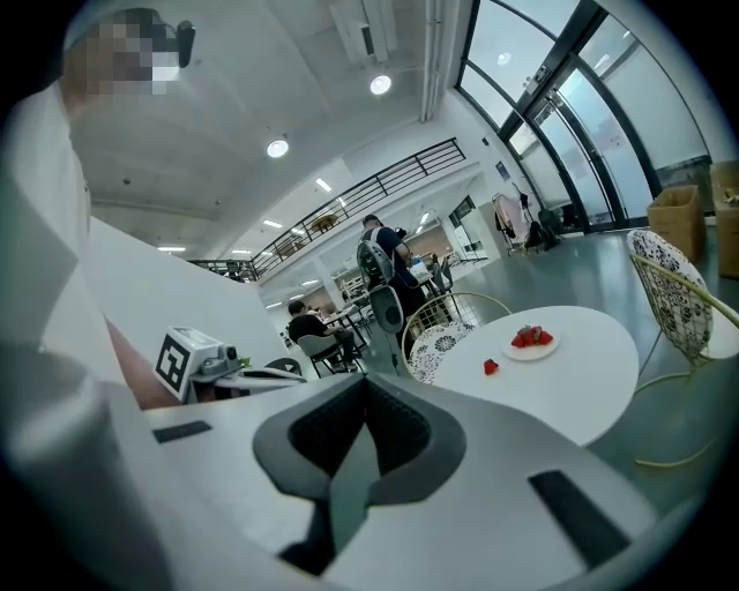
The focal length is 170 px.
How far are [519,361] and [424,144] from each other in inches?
229.43

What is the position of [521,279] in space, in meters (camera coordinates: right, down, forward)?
(2.559, -0.182, 2.369)

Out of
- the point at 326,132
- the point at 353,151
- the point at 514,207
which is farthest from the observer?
the point at 353,151

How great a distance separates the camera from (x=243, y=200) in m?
4.43

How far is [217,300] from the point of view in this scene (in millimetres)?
2437

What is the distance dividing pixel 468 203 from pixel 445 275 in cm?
419.8

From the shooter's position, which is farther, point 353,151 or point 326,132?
point 353,151

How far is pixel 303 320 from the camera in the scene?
77.36 inches

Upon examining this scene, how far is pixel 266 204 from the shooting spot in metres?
4.78

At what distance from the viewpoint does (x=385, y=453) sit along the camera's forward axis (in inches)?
2.98

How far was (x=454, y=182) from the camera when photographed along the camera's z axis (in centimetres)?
392.0

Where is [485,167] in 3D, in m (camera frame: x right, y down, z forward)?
(3.012, -3.168, 3.434)

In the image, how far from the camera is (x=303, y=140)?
3.71 meters

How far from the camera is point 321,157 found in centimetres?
420.2

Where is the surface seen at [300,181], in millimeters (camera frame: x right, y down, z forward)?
(-2046, -3300, 4579)

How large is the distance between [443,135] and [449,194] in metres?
1.83

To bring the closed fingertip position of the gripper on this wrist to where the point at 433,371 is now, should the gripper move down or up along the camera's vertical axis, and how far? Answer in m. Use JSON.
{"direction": "down", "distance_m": 0.299}

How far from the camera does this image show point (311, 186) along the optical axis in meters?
4.83

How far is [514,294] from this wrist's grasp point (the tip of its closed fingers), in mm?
2973

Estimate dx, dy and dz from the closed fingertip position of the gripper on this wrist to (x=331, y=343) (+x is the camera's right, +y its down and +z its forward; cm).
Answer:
(-42.7, 57.2, 189.0)

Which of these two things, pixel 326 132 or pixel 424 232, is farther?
pixel 424 232

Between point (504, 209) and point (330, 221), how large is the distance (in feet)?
15.18

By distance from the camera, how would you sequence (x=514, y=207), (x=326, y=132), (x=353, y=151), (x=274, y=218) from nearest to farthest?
(x=514, y=207) → (x=326, y=132) → (x=353, y=151) → (x=274, y=218)

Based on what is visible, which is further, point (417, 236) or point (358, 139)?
point (417, 236)

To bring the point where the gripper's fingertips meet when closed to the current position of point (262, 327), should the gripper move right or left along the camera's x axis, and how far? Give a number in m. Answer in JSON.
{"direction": "left", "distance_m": 2.207}

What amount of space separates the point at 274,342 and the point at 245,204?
175.61 inches

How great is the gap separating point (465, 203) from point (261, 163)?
6.29m
